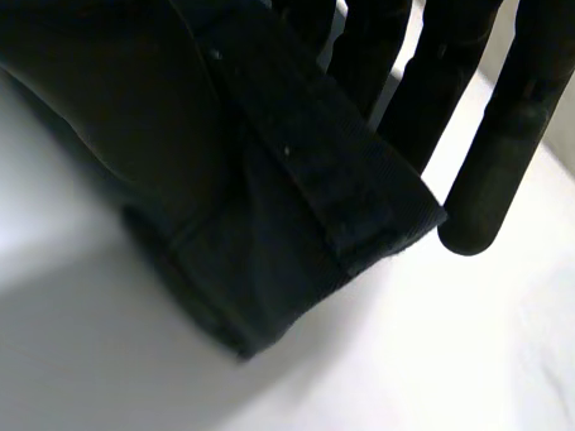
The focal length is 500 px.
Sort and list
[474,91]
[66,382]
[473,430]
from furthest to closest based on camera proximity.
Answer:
[474,91] > [473,430] > [66,382]

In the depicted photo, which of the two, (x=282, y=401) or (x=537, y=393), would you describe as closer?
(x=282, y=401)

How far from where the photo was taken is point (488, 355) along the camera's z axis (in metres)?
0.270

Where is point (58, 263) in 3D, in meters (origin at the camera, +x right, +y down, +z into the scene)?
(-0.074, 0.016, 0.164)

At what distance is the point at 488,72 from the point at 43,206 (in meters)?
0.584

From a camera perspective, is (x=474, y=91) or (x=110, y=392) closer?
(x=110, y=392)

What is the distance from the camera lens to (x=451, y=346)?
0.842ft

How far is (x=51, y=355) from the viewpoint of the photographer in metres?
0.147

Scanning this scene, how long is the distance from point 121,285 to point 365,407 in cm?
10.9

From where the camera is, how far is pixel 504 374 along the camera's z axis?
26.8 centimetres

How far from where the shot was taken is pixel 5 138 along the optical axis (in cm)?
17.7

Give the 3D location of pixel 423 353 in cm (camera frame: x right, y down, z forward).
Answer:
(6.8, 6.8, 24.2)

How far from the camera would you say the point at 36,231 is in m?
0.166

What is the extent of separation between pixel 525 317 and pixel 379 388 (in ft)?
0.521

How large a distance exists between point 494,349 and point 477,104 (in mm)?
333

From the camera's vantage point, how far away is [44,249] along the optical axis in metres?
0.164

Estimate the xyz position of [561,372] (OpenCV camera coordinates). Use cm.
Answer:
(17.5, 10.0, 30.4)

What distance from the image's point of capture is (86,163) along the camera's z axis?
19.1 centimetres

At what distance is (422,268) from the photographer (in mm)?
285

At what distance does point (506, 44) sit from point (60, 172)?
22.62 inches

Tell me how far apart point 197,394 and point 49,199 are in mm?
85

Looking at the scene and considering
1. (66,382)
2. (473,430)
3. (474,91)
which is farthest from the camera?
(474,91)
